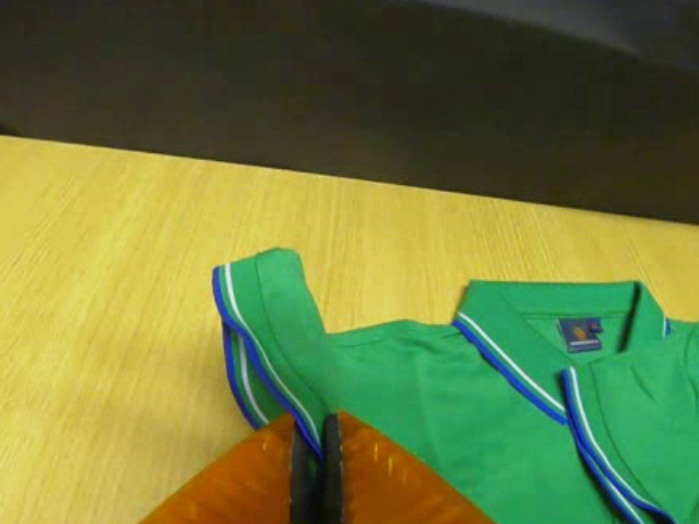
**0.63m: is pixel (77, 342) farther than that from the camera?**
no

